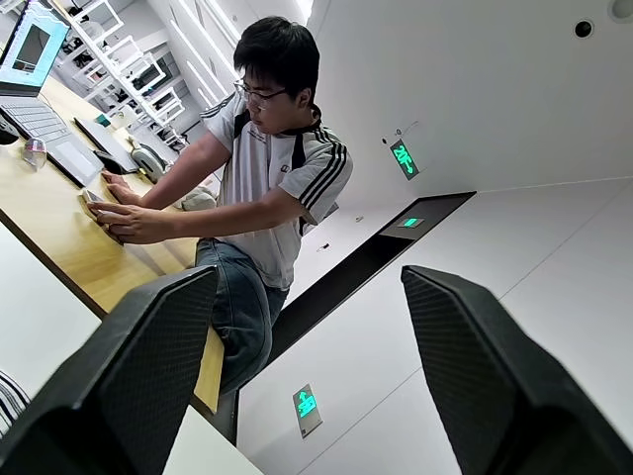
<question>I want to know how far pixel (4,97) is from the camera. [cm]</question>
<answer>Its depth is about 64.4 cm.</answer>
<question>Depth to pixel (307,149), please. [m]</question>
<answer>Looks like 0.905 m.</answer>
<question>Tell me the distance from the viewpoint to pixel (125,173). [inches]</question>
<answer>Close to 44.7 in.</answer>
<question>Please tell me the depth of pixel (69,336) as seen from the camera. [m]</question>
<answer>It's about 0.378 m away.</answer>
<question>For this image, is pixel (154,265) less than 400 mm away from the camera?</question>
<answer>No.</answer>
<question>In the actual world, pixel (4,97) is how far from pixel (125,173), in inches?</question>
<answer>About 19.4 in, straight-line.</answer>
